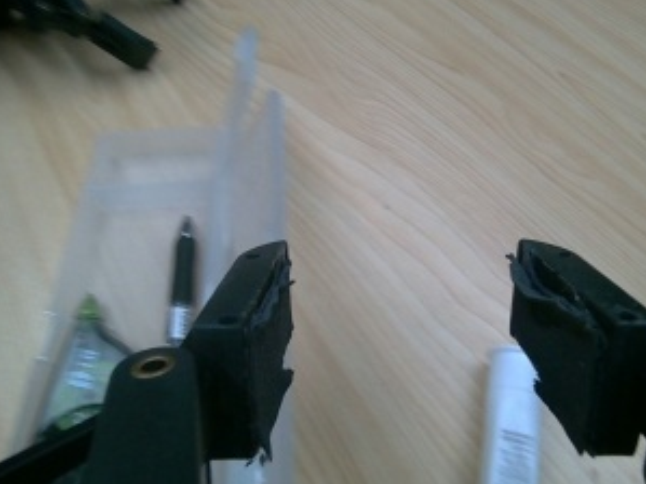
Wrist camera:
Q1. At what distance from the camera does the white tube seen at (508, 431) appear (centimeters)? Number only.
A1. 18.2

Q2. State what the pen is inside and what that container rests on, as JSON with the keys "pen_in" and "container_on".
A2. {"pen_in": "clear plastic box", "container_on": "wood-grain surface"}

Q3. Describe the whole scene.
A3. Two black gripper fingers with rough, worn edges reach over a light wood-grain surface. On the left is a clear plastic box holding a dark pen and an item with a green tip, and a white cylindrical object is near the right finger. Part of a black object shows at the top left.

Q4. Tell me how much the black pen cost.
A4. The photo can't show what the pen cost, so I can't tell.

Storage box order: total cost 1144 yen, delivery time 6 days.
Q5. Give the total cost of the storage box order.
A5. The total cost of the order is 1144 yen.

